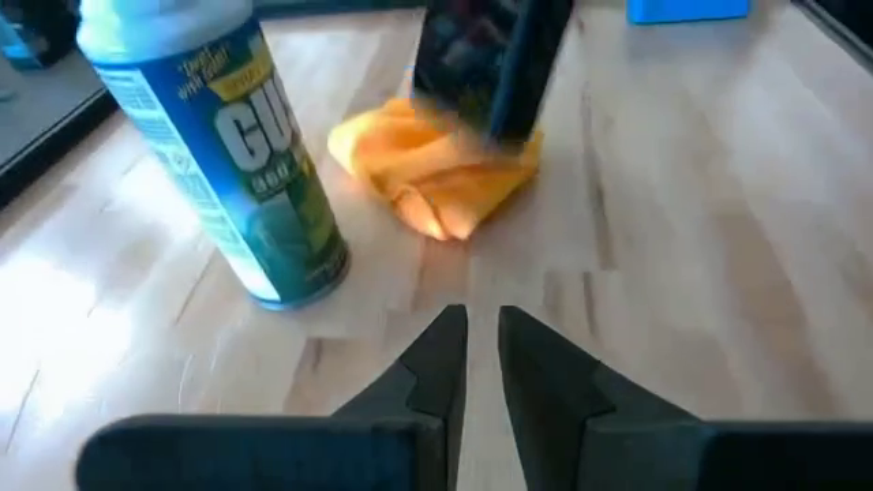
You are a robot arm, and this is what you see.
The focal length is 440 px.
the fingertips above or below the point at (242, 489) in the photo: above
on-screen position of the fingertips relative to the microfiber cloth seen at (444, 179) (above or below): below
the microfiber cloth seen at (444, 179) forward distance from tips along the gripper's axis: 17.3 cm
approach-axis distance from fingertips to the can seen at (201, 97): 8.2 cm
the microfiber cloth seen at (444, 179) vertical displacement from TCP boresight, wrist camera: up 0.3 cm
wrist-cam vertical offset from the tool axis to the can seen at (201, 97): up 5.3 cm
